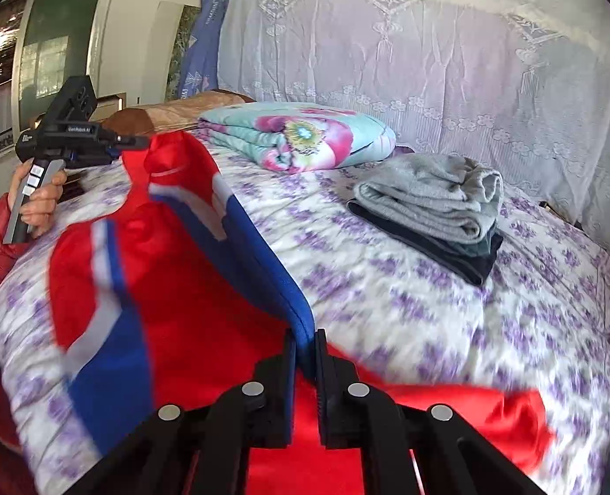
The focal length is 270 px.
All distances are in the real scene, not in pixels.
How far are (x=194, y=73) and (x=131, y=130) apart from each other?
93.8 cm

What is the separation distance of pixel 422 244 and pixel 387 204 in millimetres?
87

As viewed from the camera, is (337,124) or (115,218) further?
(337,124)

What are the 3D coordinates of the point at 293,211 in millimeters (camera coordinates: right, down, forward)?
(-19, -60, 442)

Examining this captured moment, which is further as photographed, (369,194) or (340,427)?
(369,194)

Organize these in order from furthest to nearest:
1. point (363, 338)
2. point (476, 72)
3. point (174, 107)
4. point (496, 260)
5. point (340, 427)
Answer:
1. point (174, 107)
2. point (476, 72)
3. point (496, 260)
4. point (363, 338)
5. point (340, 427)

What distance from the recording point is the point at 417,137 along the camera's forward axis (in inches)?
28.81

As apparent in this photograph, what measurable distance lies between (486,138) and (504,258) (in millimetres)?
353

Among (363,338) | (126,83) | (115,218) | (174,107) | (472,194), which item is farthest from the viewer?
(126,83)

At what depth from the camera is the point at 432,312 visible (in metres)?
0.288

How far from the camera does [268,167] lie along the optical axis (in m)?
0.548

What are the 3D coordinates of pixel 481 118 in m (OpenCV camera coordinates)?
(0.478, -0.365, 0.560)

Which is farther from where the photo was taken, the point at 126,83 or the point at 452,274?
the point at 126,83

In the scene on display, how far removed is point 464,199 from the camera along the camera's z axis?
1.202 feet

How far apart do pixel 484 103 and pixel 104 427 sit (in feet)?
2.991

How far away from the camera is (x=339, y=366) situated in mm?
86

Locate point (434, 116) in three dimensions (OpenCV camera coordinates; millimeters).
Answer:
(379, -395, 666)

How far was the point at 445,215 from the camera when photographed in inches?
14.82

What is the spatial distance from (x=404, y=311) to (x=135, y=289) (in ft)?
0.930

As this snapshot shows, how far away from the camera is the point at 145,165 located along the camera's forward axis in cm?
26.5

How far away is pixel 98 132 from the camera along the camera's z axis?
21.2 cm

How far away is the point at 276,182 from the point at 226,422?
463mm

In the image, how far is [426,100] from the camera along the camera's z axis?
25.97 inches
